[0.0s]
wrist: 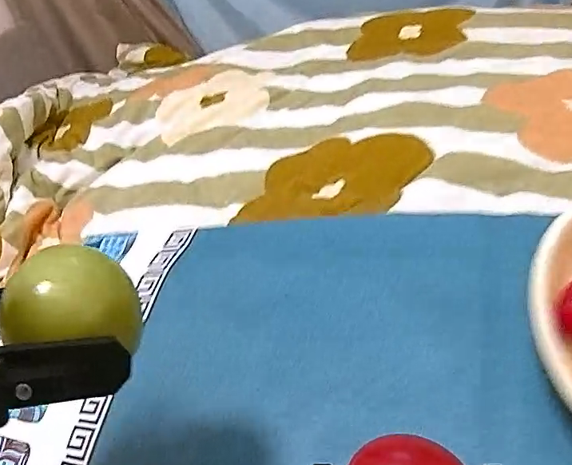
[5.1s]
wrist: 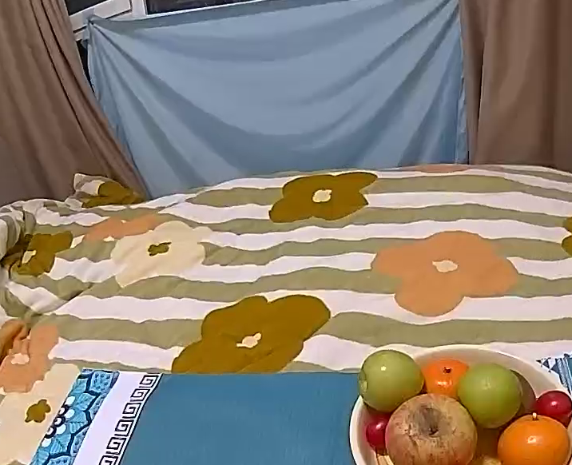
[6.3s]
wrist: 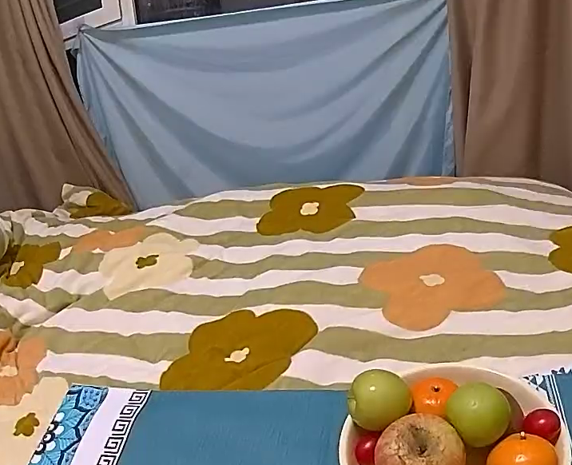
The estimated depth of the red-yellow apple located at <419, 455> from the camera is 33 centimeters.
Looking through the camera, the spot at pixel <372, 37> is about 153 centimeters away.
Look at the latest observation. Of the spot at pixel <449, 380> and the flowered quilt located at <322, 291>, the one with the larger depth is the flowered quilt located at <322, 291>.
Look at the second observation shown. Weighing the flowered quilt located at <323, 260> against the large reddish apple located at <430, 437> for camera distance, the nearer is the large reddish apple.
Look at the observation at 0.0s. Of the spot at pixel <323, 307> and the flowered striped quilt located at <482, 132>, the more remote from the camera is the flowered striped quilt located at <482, 132>.
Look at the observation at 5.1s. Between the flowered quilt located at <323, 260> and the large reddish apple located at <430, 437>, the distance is 74 centimeters.
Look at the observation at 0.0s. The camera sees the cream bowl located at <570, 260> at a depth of 22 centimeters.
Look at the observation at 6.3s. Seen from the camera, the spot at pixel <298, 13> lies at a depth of 153 centimeters.
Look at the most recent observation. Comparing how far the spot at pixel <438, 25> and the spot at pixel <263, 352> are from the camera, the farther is the spot at pixel <438, 25>.
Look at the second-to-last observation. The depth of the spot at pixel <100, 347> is 99 centimeters.
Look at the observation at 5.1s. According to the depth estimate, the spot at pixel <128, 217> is 145 centimeters from the camera.
